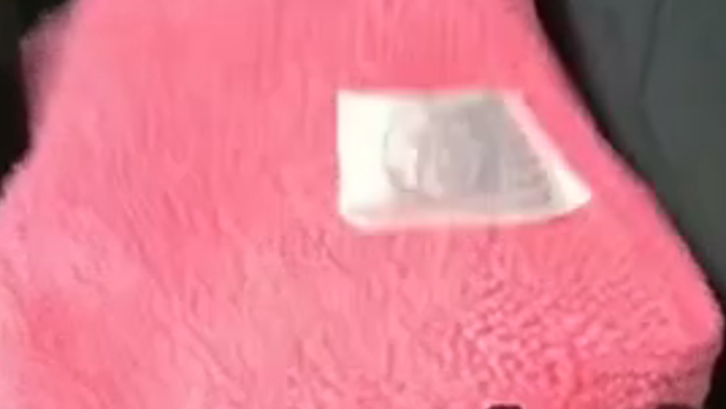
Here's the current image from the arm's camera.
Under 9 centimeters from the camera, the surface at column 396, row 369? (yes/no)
No

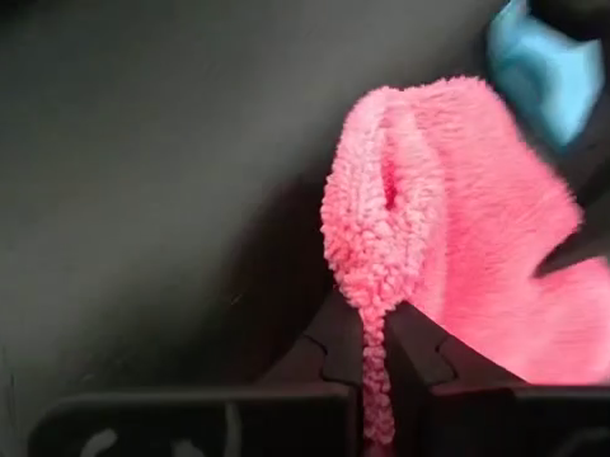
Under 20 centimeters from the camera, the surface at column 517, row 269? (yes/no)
Yes

